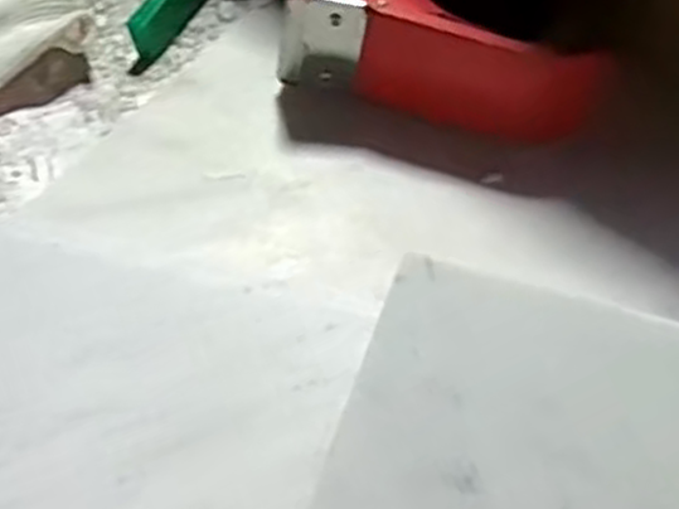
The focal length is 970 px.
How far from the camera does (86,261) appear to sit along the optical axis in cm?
37.4

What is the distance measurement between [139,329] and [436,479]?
4.97 inches

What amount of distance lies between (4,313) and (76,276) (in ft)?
0.09

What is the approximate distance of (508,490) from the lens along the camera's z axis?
28.9cm

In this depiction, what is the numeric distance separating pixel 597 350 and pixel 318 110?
22.8 cm

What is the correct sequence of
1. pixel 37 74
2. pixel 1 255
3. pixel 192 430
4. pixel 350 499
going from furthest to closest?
1. pixel 37 74
2. pixel 1 255
3. pixel 192 430
4. pixel 350 499

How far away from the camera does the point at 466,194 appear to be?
466 mm

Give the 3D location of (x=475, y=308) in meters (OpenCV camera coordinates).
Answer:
(0.045, 0.018, 0.320)

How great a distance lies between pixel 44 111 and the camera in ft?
1.63

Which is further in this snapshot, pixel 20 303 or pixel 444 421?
pixel 20 303

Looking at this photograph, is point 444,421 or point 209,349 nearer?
point 444,421

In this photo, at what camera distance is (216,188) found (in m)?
0.46

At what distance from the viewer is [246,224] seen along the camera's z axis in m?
0.44

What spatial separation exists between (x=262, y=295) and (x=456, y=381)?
0.09 meters

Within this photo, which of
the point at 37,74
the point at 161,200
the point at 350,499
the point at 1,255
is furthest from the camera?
the point at 37,74

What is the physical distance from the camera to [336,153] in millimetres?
478

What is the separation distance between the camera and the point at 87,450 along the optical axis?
0.33m

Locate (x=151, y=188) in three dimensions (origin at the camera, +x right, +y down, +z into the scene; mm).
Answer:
(-87, -31, 454)

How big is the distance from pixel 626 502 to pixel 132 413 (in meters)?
0.16

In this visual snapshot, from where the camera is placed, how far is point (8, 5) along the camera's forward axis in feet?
1.67

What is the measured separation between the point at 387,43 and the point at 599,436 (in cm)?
23.5

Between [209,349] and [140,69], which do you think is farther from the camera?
[140,69]

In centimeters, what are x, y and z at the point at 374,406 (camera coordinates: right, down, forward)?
(1.1, 4.8, 30.8)
